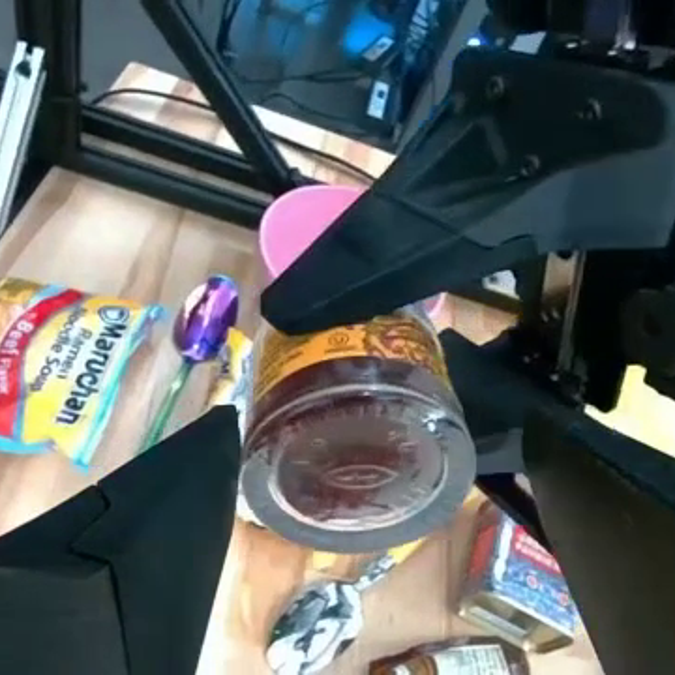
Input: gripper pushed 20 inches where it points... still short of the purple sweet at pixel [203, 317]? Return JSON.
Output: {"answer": false}
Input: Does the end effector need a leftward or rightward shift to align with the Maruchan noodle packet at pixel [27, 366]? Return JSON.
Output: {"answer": "left"}
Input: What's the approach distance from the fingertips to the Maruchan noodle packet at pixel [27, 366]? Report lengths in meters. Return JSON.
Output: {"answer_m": 0.230}
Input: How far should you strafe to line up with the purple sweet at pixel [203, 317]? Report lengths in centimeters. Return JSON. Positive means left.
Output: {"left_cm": 11.0}
